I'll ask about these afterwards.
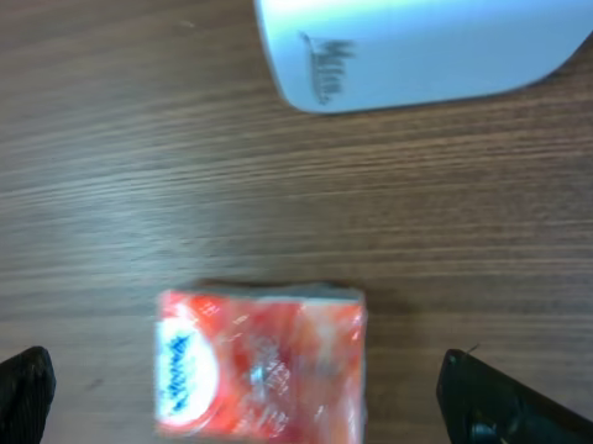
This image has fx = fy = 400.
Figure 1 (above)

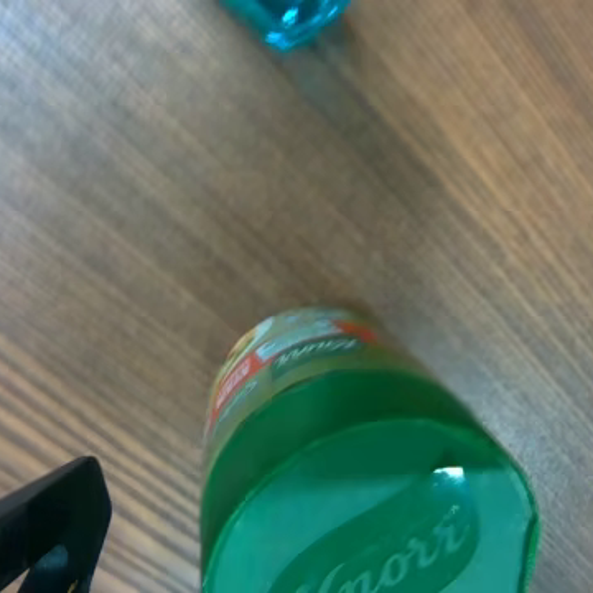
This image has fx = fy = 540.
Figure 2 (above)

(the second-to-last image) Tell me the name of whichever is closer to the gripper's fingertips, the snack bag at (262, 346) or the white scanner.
the snack bag
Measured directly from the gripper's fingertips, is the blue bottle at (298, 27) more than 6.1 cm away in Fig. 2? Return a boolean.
true
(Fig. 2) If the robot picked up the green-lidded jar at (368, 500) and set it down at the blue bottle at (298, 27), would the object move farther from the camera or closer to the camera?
farther
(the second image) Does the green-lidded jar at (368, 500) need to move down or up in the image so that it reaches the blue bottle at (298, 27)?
up
